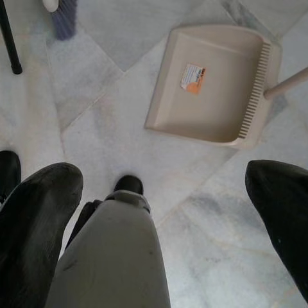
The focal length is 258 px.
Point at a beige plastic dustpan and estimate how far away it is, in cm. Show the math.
Pixel: (215, 108)
Opposite edges: (222, 144), (251, 29)
Apparent size = √((251 − 222)² + (144 − 29)²) = 119 px
True size ≈ 25.5 cm
Depth = focal length × true size ÷ apparent size = 258 × 25.5 ÷ 119 = 55.3 cm
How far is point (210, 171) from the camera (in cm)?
62.5
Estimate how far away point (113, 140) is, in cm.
64.0
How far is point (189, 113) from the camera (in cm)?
61.4
